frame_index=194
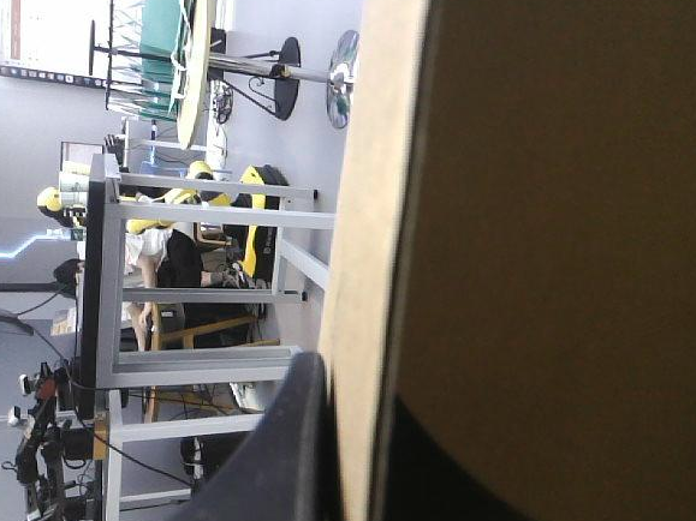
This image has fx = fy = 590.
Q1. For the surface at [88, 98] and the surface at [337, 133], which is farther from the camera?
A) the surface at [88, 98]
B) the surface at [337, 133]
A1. A

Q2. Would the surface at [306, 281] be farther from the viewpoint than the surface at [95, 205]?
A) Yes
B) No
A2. A

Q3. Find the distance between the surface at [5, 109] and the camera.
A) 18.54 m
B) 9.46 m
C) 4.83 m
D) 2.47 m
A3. C

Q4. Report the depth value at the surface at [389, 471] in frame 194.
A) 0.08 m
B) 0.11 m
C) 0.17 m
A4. A

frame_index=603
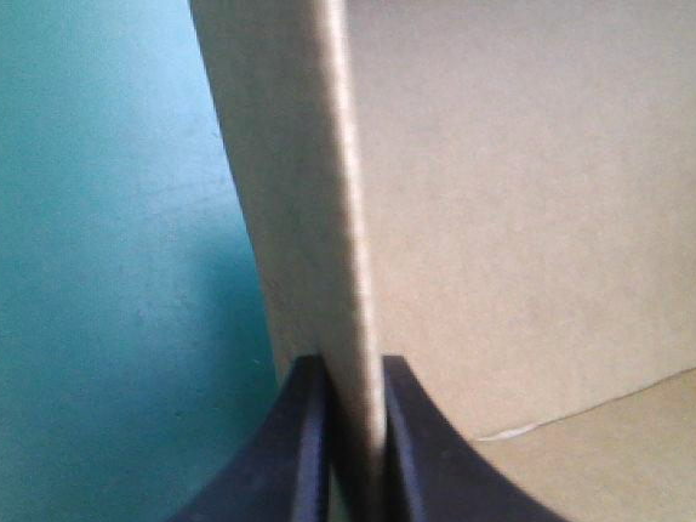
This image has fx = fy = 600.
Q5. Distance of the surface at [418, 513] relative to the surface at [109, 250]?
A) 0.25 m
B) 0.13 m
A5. A

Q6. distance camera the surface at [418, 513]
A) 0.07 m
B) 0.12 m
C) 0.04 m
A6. A

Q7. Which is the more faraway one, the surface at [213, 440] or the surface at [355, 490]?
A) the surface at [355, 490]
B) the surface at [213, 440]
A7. B

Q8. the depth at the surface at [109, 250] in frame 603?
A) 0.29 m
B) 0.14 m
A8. A

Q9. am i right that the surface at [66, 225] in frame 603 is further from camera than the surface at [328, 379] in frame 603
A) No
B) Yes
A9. B

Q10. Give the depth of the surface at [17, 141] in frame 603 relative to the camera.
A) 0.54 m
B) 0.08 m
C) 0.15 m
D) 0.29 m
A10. D

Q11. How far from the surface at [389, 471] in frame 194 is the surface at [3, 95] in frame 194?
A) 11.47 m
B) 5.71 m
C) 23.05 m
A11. B

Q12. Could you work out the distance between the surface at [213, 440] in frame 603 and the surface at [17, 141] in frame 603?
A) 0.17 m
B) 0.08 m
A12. A

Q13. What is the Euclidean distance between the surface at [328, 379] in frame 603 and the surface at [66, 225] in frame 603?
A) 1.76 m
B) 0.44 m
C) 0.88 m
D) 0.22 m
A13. D

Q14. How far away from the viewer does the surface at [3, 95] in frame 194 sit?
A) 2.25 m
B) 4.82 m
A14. B

